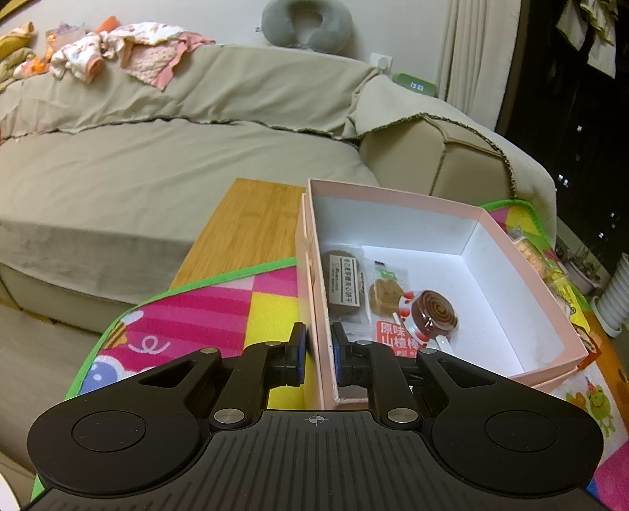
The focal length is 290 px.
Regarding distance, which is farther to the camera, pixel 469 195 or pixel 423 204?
pixel 469 195

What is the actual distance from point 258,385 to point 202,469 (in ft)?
0.10

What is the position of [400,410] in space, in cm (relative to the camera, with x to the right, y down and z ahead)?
(2.0, 3.6, 6.2)

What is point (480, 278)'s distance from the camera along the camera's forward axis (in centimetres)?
27.4

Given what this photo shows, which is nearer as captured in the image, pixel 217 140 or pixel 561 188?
pixel 217 140

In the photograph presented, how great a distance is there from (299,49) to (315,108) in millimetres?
269

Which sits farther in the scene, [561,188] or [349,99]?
[561,188]

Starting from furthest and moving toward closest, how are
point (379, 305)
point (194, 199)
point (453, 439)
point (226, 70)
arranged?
point (226, 70) > point (194, 199) > point (379, 305) > point (453, 439)

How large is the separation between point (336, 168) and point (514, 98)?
0.57m

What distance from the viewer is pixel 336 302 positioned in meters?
0.22

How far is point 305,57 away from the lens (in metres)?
0.79

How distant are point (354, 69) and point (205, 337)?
94.4 centimetres

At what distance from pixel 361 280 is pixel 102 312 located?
0.58m

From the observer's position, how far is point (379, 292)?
9.41 inches

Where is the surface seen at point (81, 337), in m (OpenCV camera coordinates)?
(-0.619, 0.204, 0.578)

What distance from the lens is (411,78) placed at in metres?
0.83

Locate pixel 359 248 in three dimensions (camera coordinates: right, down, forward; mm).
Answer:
(44, -11, 290)

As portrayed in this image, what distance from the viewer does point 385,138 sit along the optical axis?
24.34 inches

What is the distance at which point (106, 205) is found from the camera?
1.438ft

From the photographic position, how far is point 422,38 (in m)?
0.88

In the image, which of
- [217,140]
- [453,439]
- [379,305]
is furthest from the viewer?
[217,140]

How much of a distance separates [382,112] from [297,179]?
25.6 cm

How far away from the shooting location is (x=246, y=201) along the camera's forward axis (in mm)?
356
